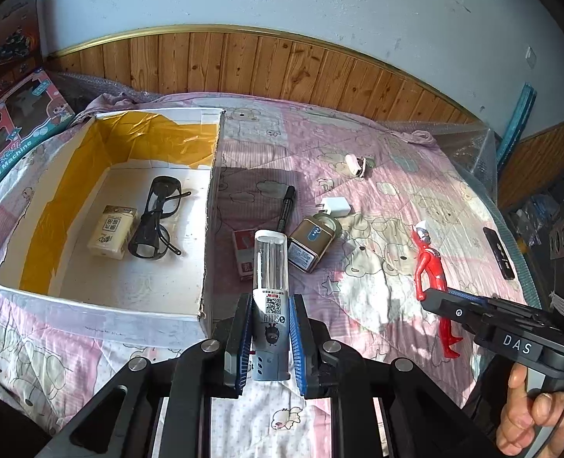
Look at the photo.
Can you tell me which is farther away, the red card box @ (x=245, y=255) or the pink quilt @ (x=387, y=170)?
the pink quilt
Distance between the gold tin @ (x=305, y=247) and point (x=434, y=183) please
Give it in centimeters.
about 54.4 cm
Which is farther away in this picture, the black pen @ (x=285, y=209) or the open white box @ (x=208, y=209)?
the black pen
